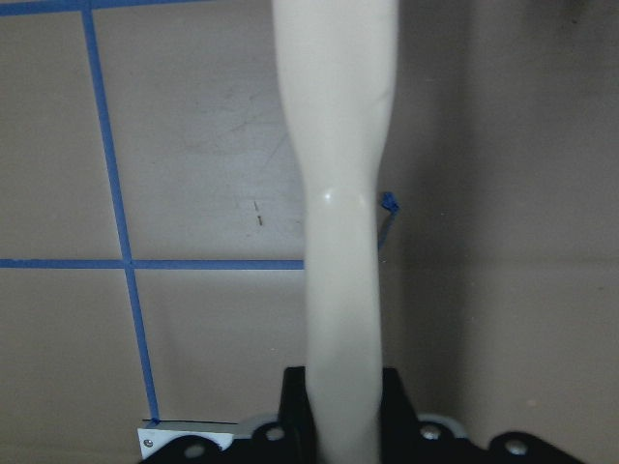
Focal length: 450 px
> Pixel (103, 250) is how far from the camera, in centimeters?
45.2 cm.
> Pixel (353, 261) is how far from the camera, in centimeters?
13.8 cm.
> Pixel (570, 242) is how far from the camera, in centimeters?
40.1 cm.
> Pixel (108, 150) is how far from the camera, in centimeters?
42.0 cm.
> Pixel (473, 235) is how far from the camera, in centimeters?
40.8 cm.
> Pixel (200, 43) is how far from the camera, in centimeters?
38.3 cm.
